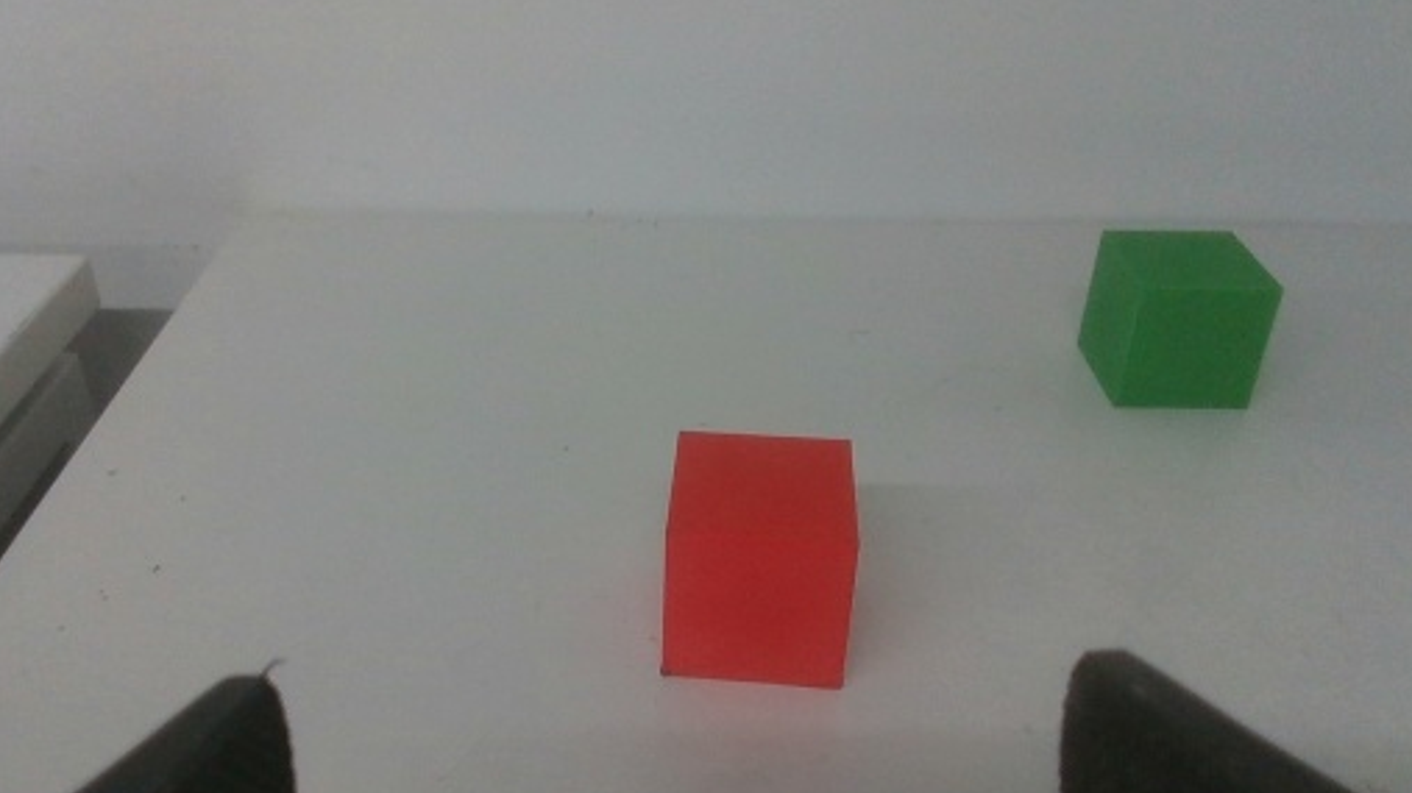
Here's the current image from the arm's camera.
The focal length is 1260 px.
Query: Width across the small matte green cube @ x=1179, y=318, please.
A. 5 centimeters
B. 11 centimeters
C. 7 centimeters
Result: C. 7 centimeters
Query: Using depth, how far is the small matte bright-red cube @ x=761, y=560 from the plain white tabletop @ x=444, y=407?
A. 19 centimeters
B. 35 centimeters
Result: A. 19 centimeters
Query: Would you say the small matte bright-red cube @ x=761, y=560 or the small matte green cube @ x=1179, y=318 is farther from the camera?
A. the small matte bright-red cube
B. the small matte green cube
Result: B. the small matte green cube
